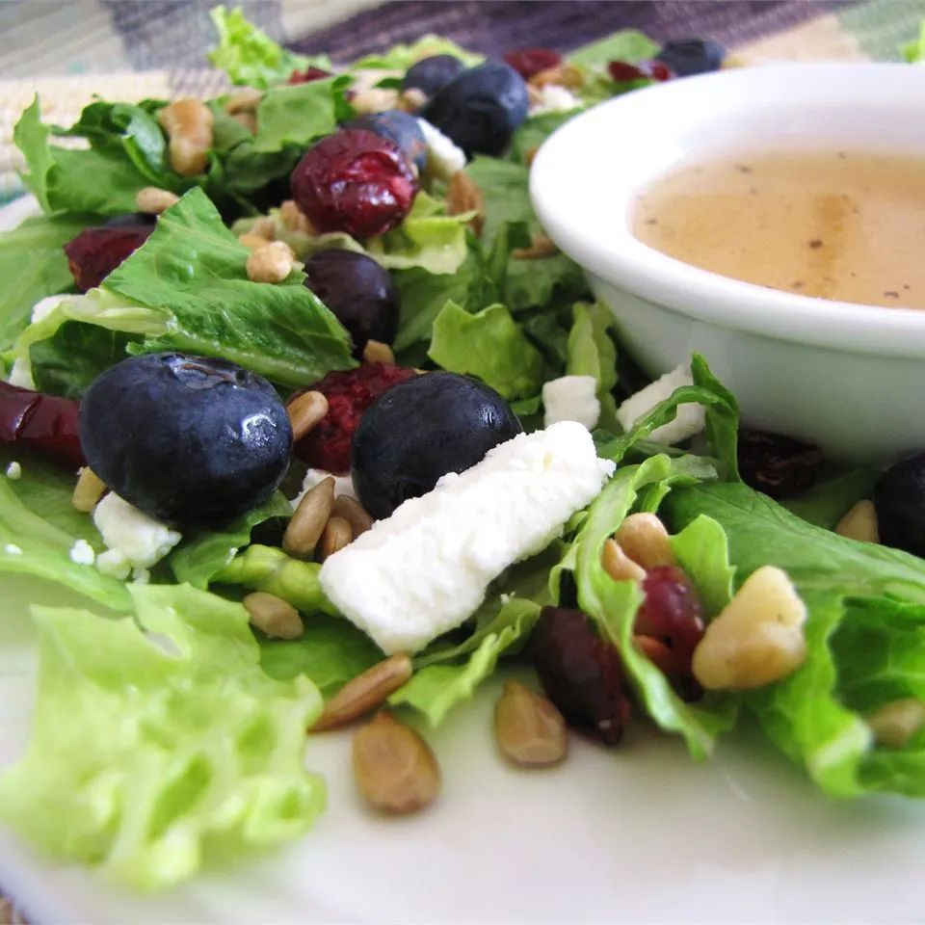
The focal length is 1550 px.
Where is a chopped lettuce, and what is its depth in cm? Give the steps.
Position in the image: (207, 304)
Opposite edges: (63, 302), (346, 333)
Size in the image = sqrt((346 - 63)**2 + (333 - 302)**2) = 285 px
True size ~ 2.7 cm
Distance = focal length * true size / size in the image = 1550 * 2.7 / 285 = 14.7 cm
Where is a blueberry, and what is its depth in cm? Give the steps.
Position in the image: (186, 436)
Opposite edges: (80, 414), (288, 457)
Size in the image = sqrt((288 - 80)**2 + (457 - 414)**2) = 212 px
True size ~ 1.7 cm
Distance = focal length * true size / size in the image = 1550 * 1.7 / 212 = 12.4 cm
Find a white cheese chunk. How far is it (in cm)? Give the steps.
Position in the image: (462, 537)
Opposite edges: (349, 618), (592, 444)
Size in the image = sqrt((592 - 349)**2 + (618 - 444)**2) = 299 px
True size ~ 2.3 cm
Distance = focal length * true size / size in the image = 1550 * 2.3 / 299 = 11.9 cm
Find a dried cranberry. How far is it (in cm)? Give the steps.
Position in the image: (581, 673)
Opposite edges: (545, 607), (617, 742)
Size in the image = sqrt((617 - 545)**2 + (742 - 607)**2) = 153 px
True size ~ 1.1 cm
Distance = focal length * true size / size in the image = 1550 * 1.1 / 153 = 11.1 cm
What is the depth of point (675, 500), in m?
0.130
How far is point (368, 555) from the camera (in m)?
0.117
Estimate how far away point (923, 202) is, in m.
0.164
